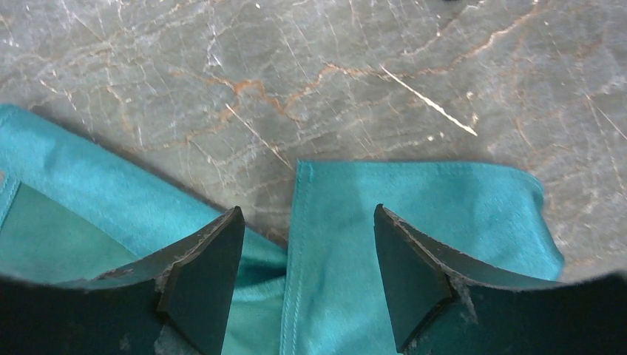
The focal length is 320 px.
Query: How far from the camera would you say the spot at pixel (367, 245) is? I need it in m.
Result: 0.182
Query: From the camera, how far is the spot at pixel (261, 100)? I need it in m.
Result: 0.176
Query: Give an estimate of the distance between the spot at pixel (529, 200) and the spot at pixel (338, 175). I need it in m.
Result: 0.102
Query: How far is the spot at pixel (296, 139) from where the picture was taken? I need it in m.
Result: 0.178
